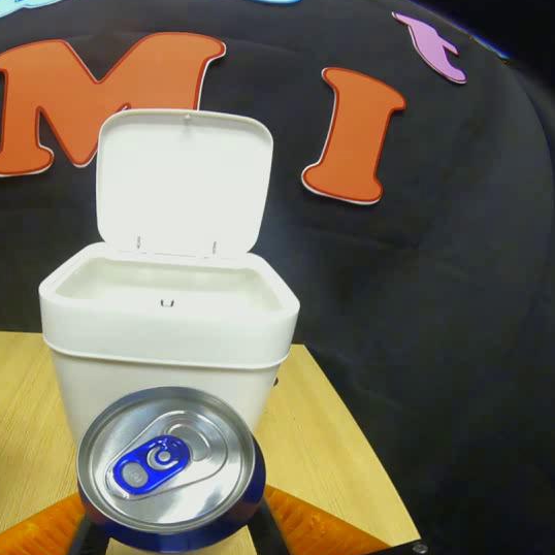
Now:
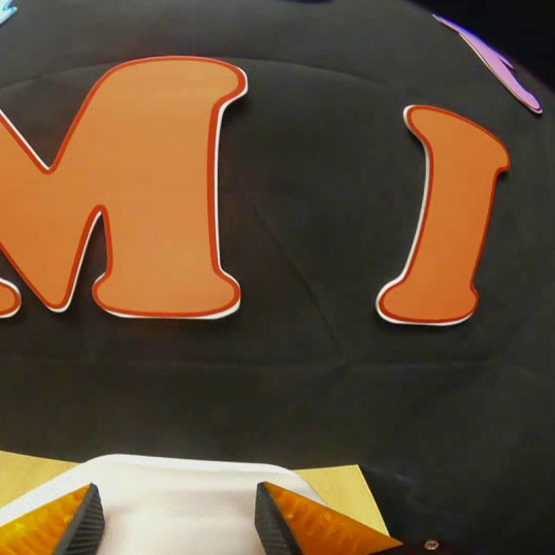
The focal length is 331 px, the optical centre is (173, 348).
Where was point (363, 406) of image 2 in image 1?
[299, 270]
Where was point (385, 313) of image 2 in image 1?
[307, 184]
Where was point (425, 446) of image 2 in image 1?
[359, 325]
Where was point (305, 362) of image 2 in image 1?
hidden
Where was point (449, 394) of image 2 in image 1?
[372, 273]
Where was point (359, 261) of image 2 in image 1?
[287, 152]
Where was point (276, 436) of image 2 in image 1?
hidden
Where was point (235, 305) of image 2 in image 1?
hidden
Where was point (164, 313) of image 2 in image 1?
hidden
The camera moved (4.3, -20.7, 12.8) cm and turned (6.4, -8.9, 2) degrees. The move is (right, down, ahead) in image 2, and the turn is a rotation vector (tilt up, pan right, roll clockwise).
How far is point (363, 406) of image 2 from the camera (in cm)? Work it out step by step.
Same point in image 1: (299, 270)
Lens distortion: too large to triangulate
Depth ≈ 41.2 cm
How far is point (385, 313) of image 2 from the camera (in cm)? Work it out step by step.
Same point in image 1: (307, 184)
Lens distortion: too large to triangulate
Depth ≈ 30.9 cm
